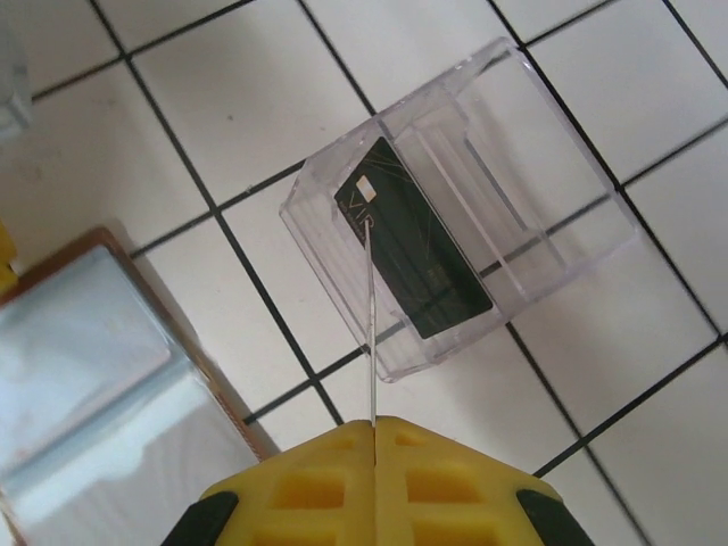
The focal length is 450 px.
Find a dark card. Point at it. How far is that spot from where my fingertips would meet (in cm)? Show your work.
Where the fingertips would meet: pixel (373, 443), depth ~ 9.3 cm
Dark card: pixel (415, 256), depth ~ 19.7 cm
Forward = object depth - fingertip depth = 19.7 - 9.3 = 10.4 cm
Right of the fingertips ~ 2.1 cm
Down from the fingertips ~ -4.4 cm
Total distance = sqrt(forward**2 + right**2 + down**2) = sqrt(10.4**2 + 2.1**2 + (-4.4)**2) = 11.5 cm
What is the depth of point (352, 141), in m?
0.23
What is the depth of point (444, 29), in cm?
25.9
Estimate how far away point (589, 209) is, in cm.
24.9
